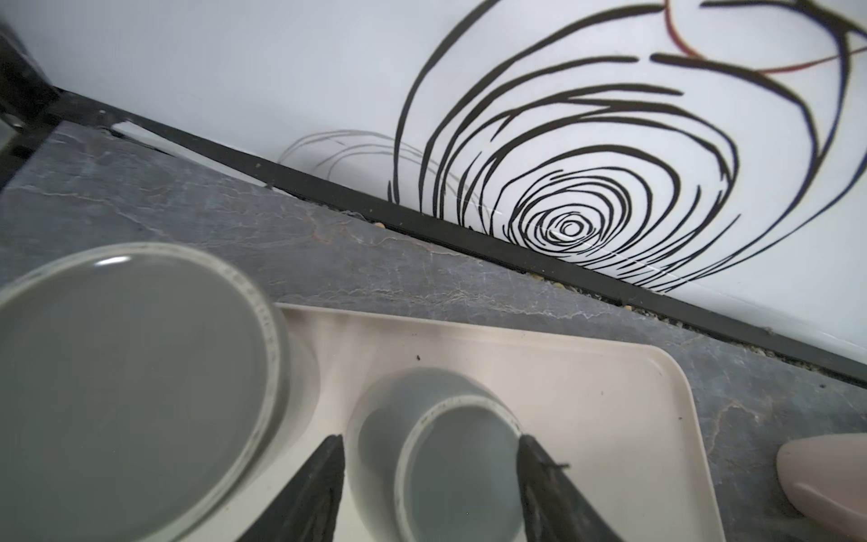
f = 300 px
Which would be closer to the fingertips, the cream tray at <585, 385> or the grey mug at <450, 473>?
The closer one is the grey mug.
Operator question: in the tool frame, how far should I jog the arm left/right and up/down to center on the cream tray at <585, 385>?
Move the gripper 12.4 cm to the right and 9.1 cm down.
